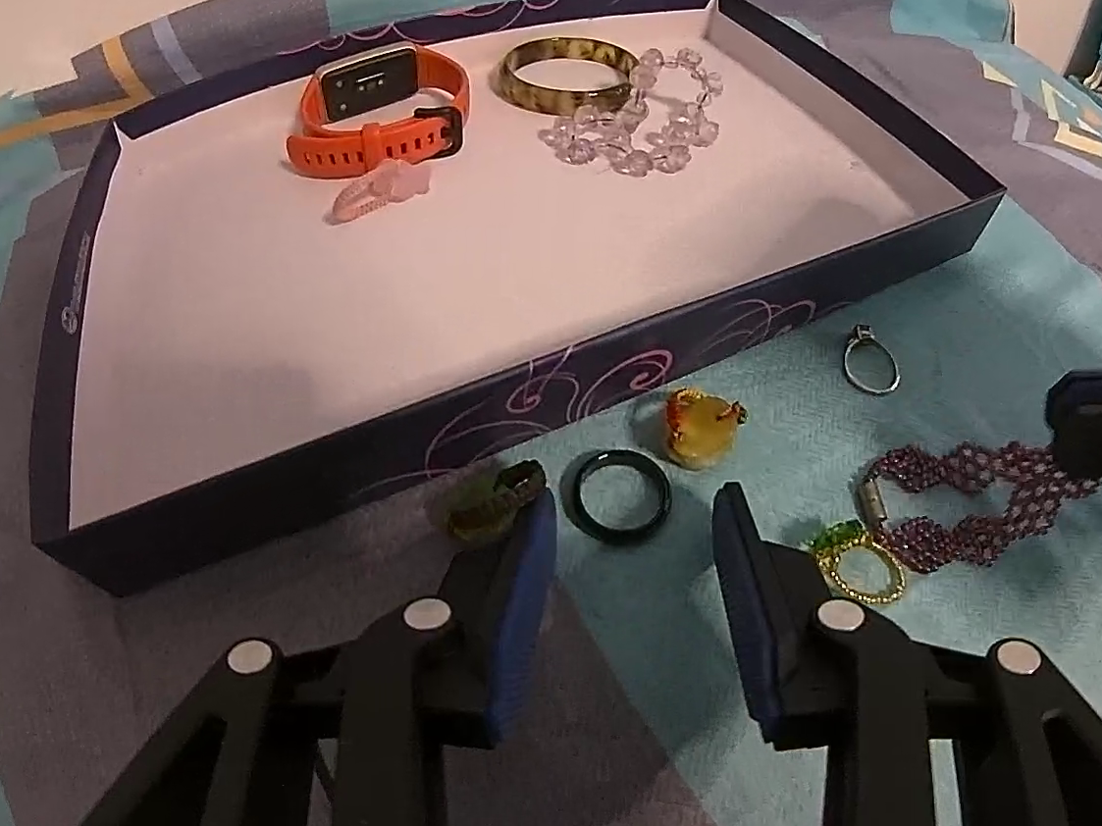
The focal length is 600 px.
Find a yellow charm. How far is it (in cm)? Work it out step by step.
Location: (700, 423)
Endpoints: (688, 468), (711, 395)
Span in pixels = √((711 − 688)² + (468 − 395)²) = 77 px
Actual span ≈ 1.8 cm
Depth = focal length × actual span ÷ span in pixels = 600 × 1.8 ÷ 77 = 14.0 cm
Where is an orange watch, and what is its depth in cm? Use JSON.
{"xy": [361, 82], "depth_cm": 20.3}
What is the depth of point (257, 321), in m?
0.146
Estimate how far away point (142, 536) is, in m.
0.086
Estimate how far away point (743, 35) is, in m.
0.272
